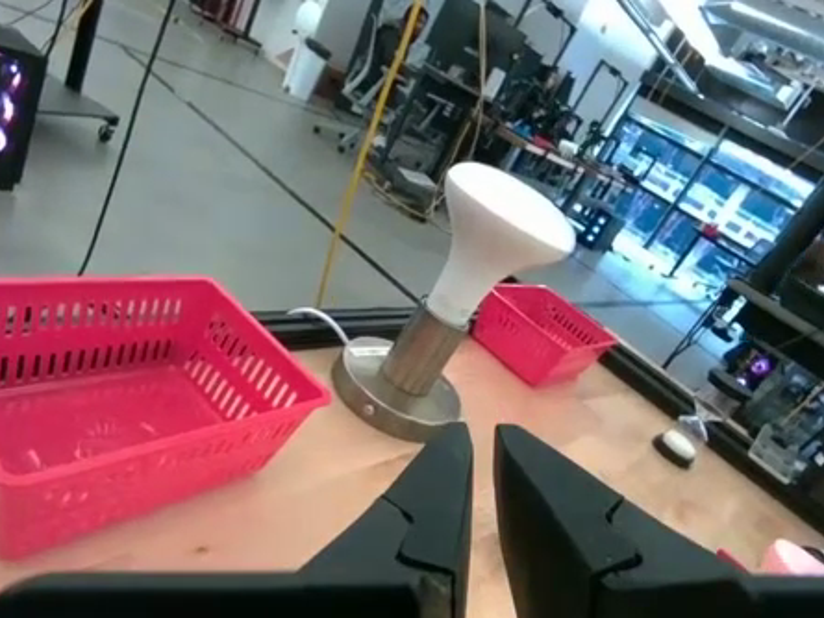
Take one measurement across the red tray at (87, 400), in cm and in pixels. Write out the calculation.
True size ~ 11.4 cm
Opposite edges: (75, 278), (157, 508)
Size in the image = sqrt((157 - 75)**2 + (508 - 278)**2) = 244 px
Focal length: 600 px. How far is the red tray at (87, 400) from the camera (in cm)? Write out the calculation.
Distance from the camera = focal length * true size / size in the image = 600 * 11.4 / 244 = 28.0 cm
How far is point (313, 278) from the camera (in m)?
2.71
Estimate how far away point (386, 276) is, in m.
3.21
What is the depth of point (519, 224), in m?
0.34
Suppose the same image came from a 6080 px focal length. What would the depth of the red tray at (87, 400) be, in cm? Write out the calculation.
Distance from the camera = focal length * true size / size in the image = 6080 * 11.4 / 244 = 284.1 cm
